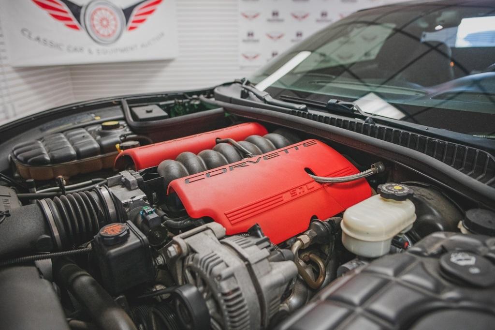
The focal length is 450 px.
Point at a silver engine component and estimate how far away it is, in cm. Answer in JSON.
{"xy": [231, 275], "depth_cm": 75.0}
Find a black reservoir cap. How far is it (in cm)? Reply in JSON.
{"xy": [395, 191], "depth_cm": 88.7}
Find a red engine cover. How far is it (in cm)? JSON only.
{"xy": [272, 190], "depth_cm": 97.6}
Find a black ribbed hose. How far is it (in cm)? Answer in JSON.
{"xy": [77, 217], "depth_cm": 92.8}
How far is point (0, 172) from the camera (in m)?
1.26
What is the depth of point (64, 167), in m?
1.28
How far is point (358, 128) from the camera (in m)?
1.09
